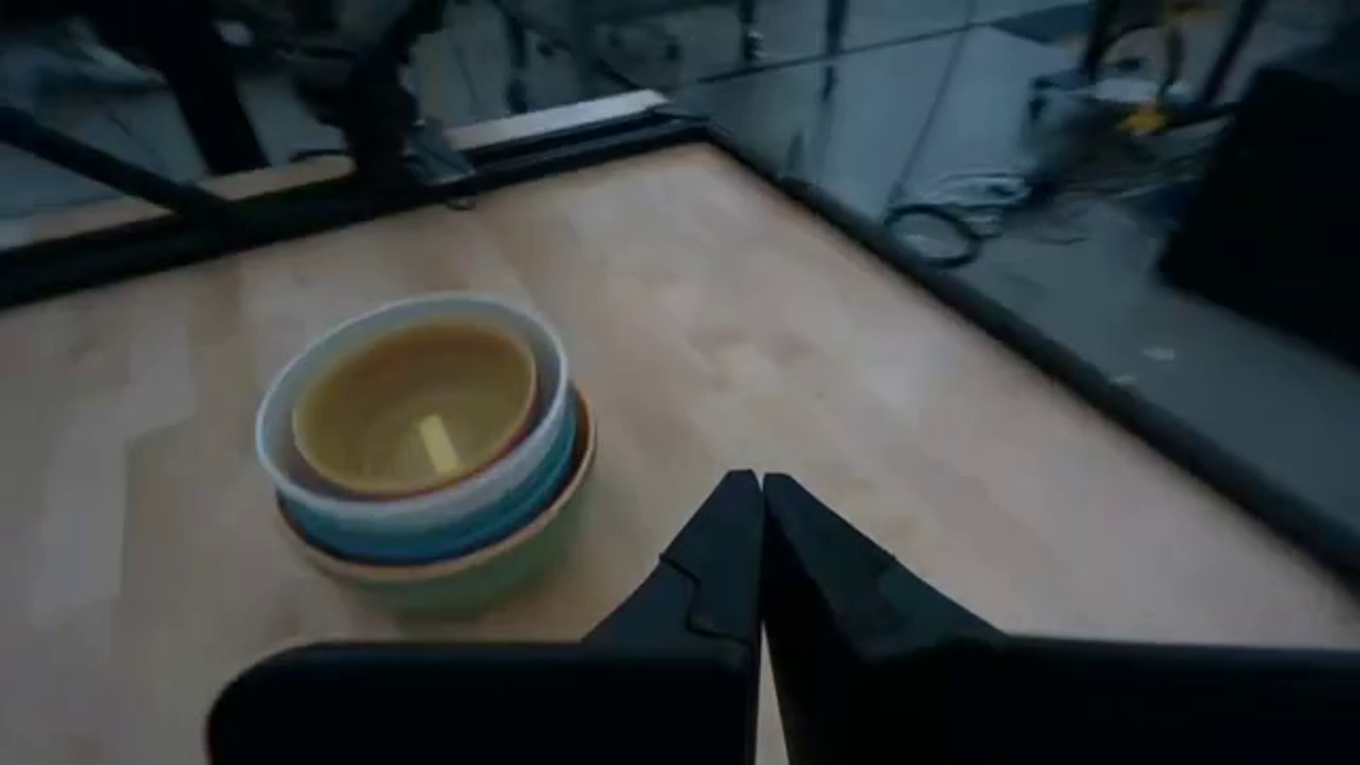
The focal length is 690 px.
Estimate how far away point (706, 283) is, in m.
0.613
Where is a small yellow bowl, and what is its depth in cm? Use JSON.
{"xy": [413, 411], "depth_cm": 38.6}
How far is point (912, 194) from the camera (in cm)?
206.5
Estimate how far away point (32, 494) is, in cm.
44.2
